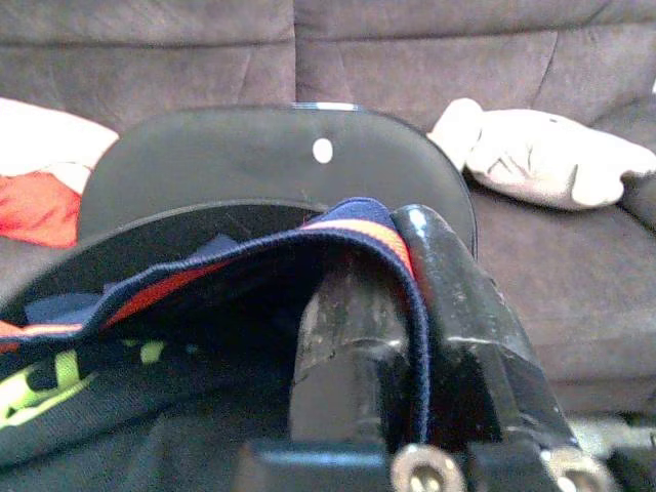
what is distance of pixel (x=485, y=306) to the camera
roughly 0.060 meters
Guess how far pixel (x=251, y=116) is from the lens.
roughly 0.429 meters
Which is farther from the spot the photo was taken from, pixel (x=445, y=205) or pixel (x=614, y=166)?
pixel (x=614, y=166)
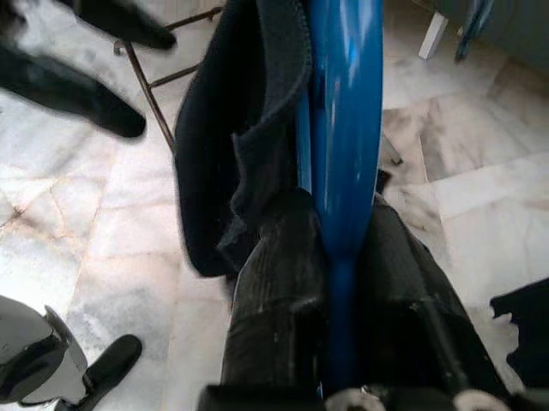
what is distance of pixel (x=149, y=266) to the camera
roughly 0.854 meters
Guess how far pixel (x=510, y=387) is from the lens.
roughly 0.733 meters
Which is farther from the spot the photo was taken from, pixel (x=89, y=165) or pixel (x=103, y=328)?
pixel (x=89, y=165)
